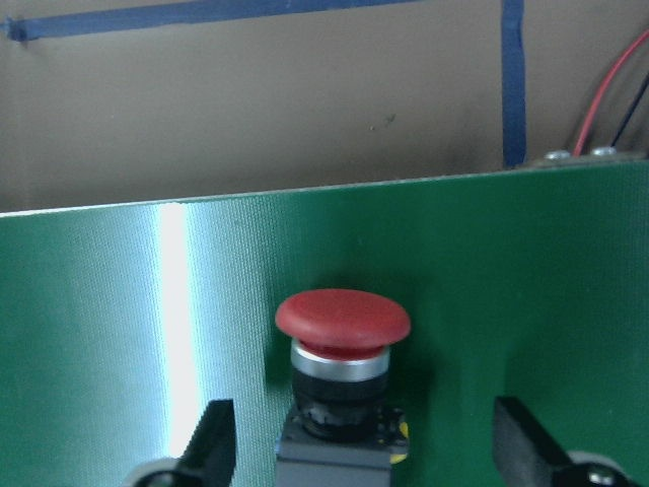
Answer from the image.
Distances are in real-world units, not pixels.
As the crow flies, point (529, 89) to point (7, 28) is 25.8 cm.
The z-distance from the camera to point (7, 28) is 23.6 cm.
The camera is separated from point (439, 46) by 21.6 cm.
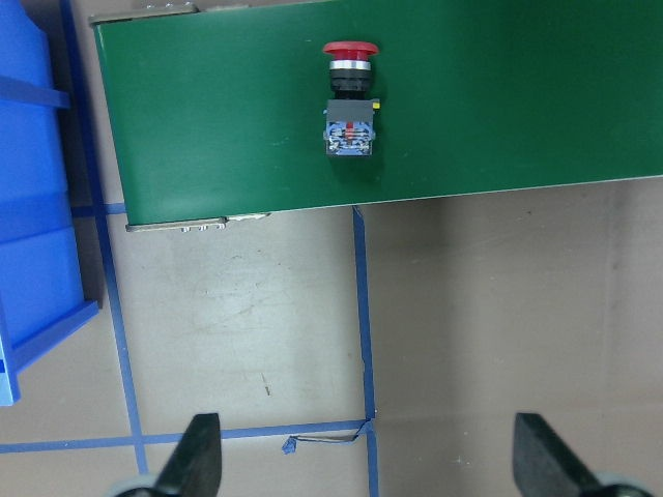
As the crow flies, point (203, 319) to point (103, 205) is 14.2 cm.
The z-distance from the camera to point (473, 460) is 50.4 cm.
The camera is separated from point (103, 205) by 44.6 cm.
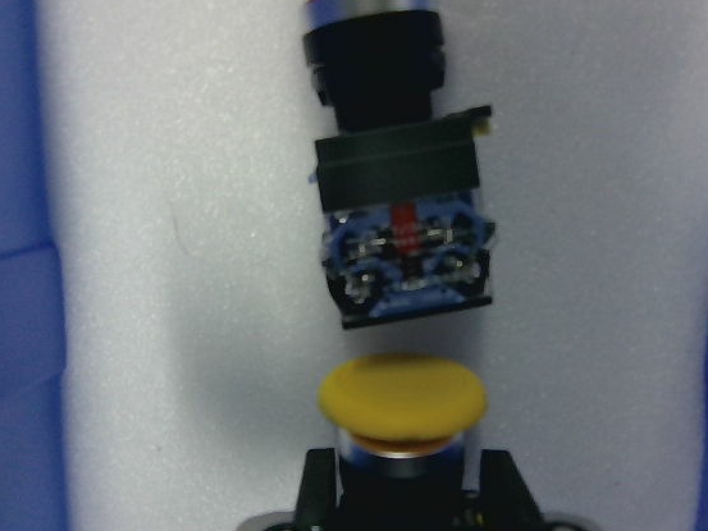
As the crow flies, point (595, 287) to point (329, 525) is 8.9 cm.
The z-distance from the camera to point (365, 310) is 12.4 cm.
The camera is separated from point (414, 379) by 13.8 cm.
